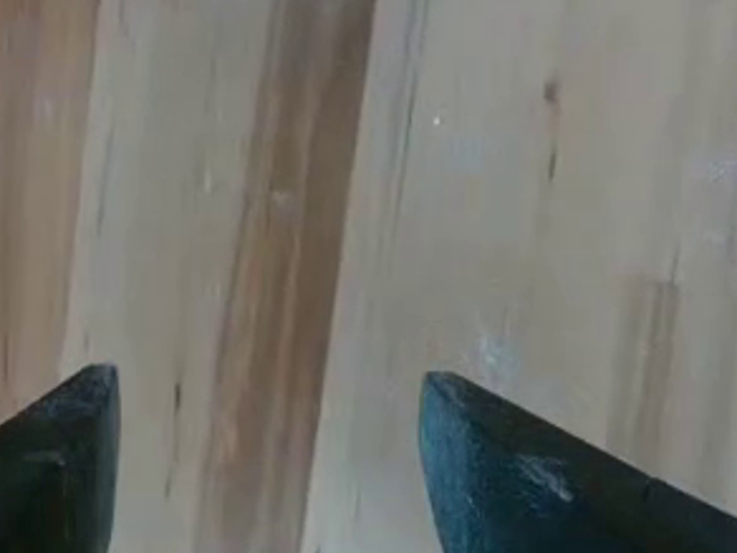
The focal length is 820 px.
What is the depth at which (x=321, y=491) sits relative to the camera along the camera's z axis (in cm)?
14.2

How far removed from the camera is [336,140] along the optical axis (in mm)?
137

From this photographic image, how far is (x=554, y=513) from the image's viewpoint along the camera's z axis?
79 mm

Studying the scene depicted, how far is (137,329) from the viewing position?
0.438 ft

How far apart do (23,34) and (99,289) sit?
0.044m

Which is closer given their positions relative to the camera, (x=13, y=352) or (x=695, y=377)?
(x=13, y=352)

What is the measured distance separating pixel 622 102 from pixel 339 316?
0.193ft

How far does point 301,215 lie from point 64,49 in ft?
0.158

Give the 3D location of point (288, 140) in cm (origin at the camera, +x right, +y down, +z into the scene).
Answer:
(-1.4, -2.3, 13.6)

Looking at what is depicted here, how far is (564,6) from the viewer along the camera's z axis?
0.143m

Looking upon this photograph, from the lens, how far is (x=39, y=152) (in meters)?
0.128

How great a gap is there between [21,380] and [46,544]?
0.219 feet

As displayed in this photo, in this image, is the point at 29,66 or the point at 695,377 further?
the point at 695,377

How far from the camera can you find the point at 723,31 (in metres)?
0.148

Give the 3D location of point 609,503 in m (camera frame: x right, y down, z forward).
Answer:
(0.020, 0.019, 0.075)

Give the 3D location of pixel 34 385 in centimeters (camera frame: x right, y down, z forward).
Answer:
(-5.7, 1.9, 13.1)

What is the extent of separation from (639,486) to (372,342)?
6.7 centimetres

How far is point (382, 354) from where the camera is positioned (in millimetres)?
142

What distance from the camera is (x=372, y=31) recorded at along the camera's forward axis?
0.137 m

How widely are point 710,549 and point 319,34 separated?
0.097 metres
